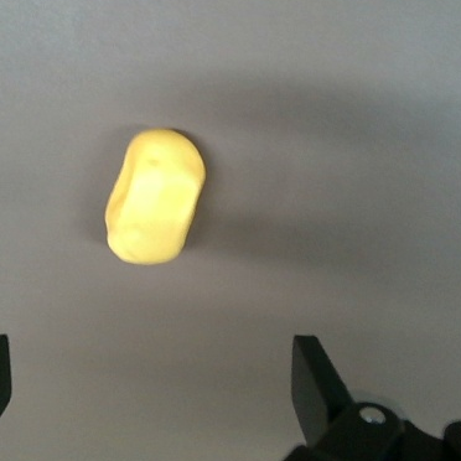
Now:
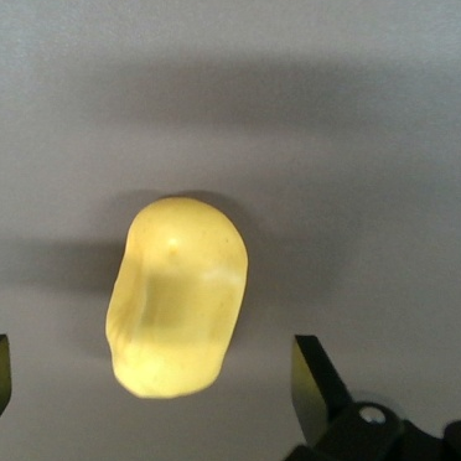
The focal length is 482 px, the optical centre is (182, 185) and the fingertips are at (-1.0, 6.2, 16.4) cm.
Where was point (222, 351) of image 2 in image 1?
[183, 230]
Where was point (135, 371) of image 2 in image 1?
[121, 238]
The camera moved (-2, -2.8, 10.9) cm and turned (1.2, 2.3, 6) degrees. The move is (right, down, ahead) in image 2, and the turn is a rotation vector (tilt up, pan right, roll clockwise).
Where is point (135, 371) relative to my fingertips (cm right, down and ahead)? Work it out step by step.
Same point in image 1: (121, 238)
Lens distortion: small
Without the rotation = (121, 238) rotated by (-1.2, -2.3, -6) degrees = (108, 256)
Disparity in y = 256 - 371 = -115 px
Pixels from centre = 256 - 185 = 71 px
Depth = (focal length * move down - pixels from centre * move ahead) / disparity = (482 * (-2.8) - 71 * 10.9) / (-115) = (-1349.6 - 773.9) / (-115) = -2123.5 / (-115) = 18.5 cm
Right of the camera = (x - centre x) * depth / focal length = (135 - 182) * 18.5 / 482 = -1.8 cm
Down from the camera = (y - centre y) * depth / focal length = (371 - 185) * 18.5 / 482 = 7.1 cm
From the fingertips = (right, down, depth) - fingertips = (-1.8, 7.1, 18.5) - (-1.0, 6.2, 16.4) = (-0.8, 0.9, 2.1) cm
Between the fingers? no
